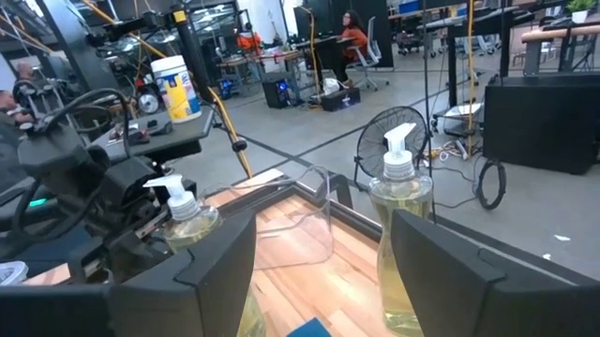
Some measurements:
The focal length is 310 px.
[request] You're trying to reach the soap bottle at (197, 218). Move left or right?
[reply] I'm going with left.
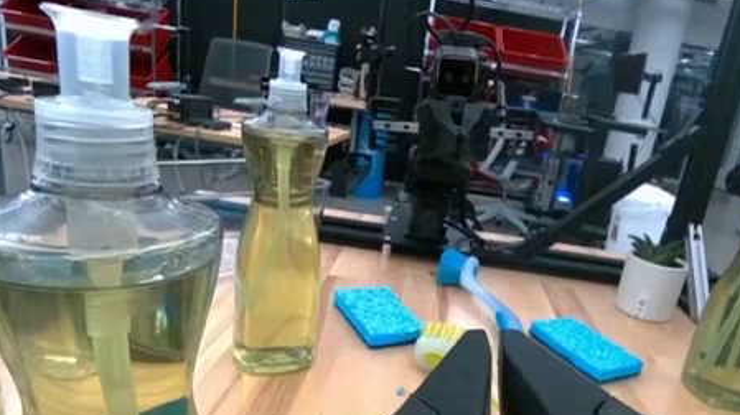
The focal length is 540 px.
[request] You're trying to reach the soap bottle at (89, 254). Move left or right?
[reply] I'm going with left.
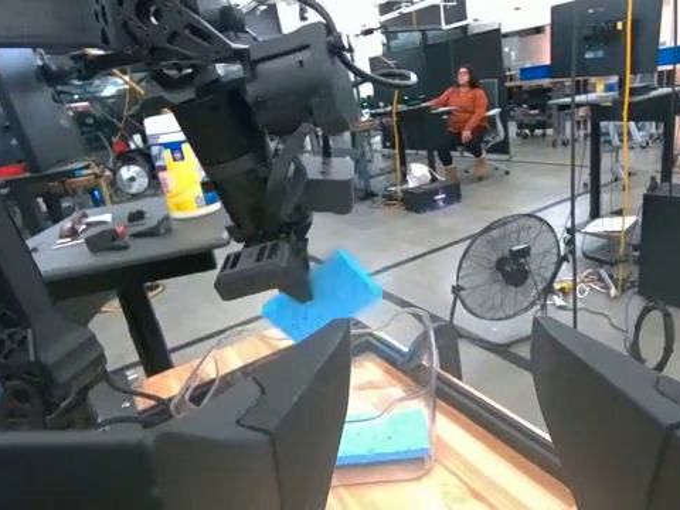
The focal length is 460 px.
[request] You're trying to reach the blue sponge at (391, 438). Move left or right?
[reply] I'm going with left.
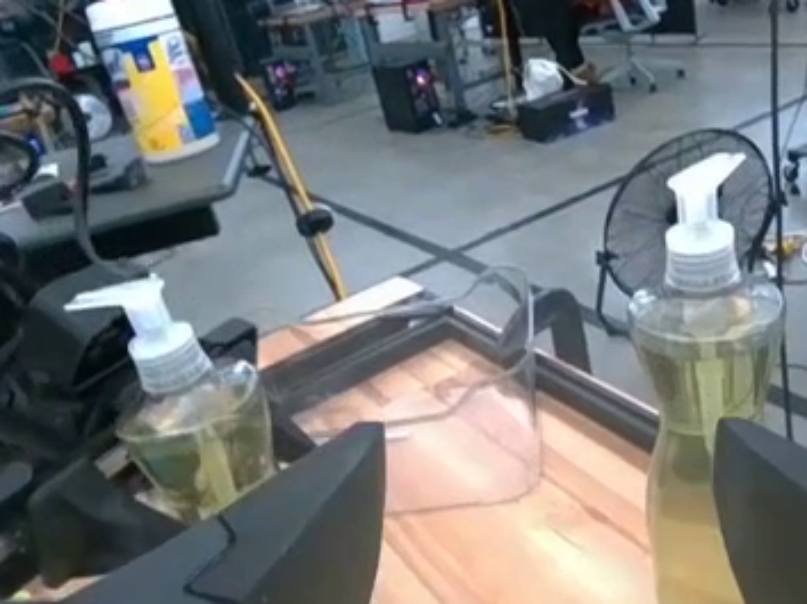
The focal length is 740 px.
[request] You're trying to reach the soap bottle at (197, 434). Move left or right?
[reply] I'm going with left.
